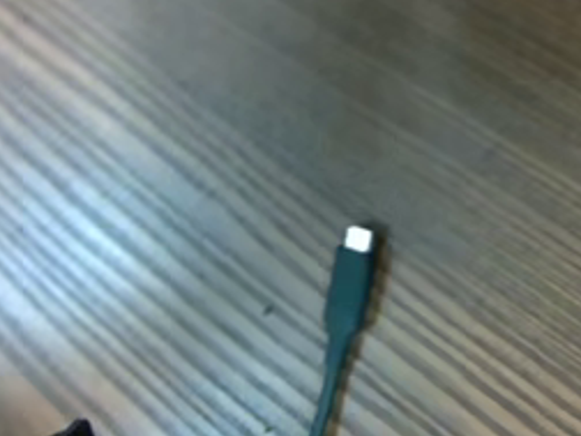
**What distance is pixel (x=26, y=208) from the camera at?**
27.3 cm

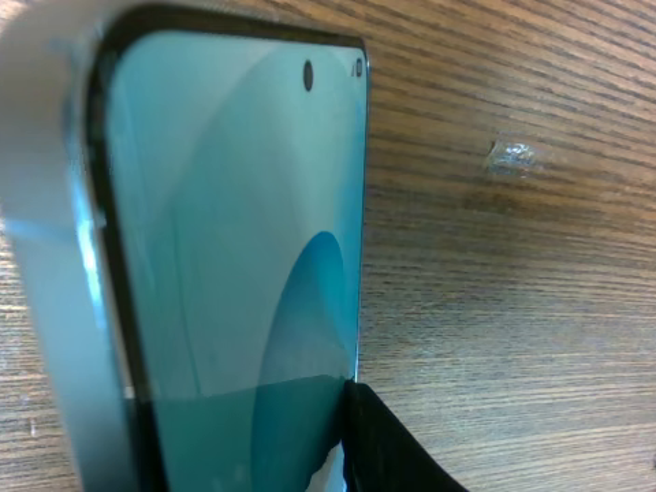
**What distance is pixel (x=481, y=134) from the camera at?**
10.3 cm

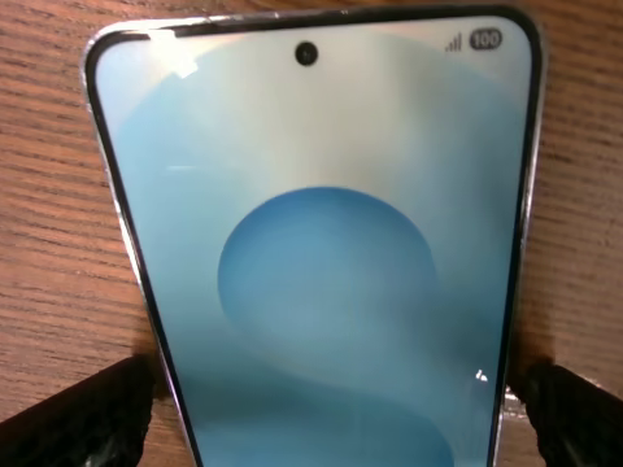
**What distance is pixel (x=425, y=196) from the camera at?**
7.2 cm

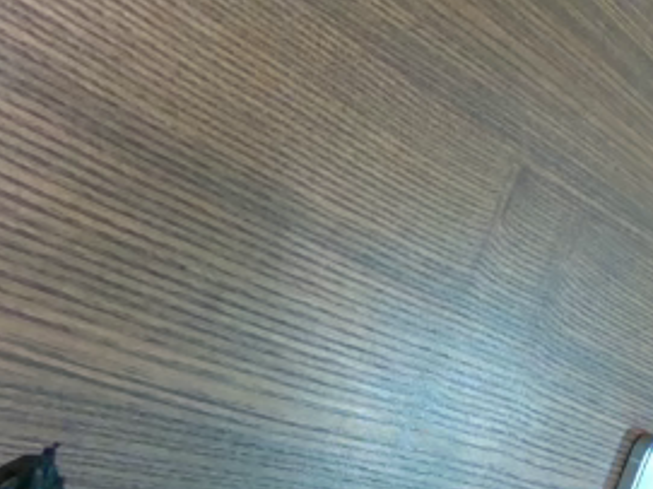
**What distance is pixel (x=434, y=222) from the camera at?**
22.5 cm

